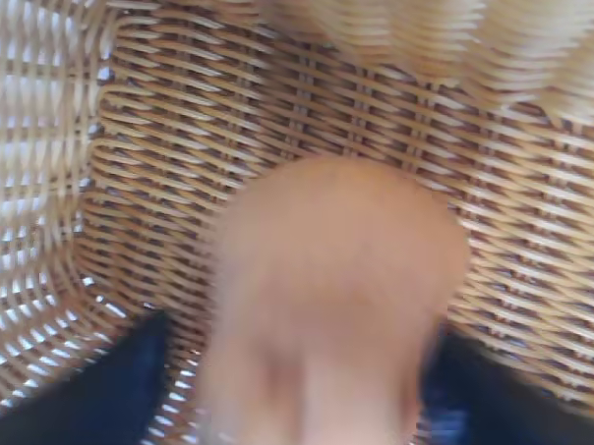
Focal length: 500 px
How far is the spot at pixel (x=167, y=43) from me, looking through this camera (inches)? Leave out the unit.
6.8
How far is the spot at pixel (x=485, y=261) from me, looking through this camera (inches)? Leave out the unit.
6.4
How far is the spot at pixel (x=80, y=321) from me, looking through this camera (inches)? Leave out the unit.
7.7
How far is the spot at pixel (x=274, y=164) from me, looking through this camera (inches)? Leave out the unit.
6.8
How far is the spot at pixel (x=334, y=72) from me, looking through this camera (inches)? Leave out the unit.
6.3
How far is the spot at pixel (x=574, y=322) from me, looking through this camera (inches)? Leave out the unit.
6.3
